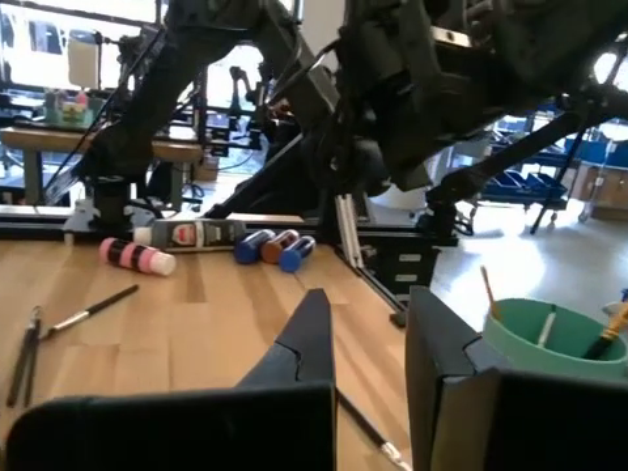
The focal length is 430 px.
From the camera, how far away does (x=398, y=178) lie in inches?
14.67

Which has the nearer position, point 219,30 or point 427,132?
point 427,132

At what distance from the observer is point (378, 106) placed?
366 mm

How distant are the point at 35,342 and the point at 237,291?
0.224 meters

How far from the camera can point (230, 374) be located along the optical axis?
375mm

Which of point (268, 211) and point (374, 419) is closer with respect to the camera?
point (374, 419)

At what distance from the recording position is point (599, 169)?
16.343ft

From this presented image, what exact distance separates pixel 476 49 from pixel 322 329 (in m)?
0.231

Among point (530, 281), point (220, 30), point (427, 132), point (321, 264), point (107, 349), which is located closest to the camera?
point (427, 132)

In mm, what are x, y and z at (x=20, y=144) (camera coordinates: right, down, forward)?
(-1166, -361, 1680)

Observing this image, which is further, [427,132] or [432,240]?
[432,240]

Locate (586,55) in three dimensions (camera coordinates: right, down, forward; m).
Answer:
(0.154, -0.102, 0.236)

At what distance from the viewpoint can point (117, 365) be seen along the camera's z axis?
369mm

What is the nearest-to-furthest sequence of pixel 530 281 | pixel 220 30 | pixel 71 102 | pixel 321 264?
pixel 220 30, pixel 321 264, pixel 71 102, pixel 530 281

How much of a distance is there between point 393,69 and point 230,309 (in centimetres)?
31.1

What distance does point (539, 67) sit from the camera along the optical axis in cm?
24.4

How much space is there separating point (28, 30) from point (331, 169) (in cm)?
412.2

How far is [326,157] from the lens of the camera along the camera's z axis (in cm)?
37.9

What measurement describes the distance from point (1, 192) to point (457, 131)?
2.550 meters

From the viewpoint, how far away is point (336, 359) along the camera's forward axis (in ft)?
1.373

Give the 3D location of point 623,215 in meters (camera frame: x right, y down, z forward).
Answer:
(3.779, -0.248, 5.088)

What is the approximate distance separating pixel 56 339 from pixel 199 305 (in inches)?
5.73

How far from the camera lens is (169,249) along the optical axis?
0.624 meters
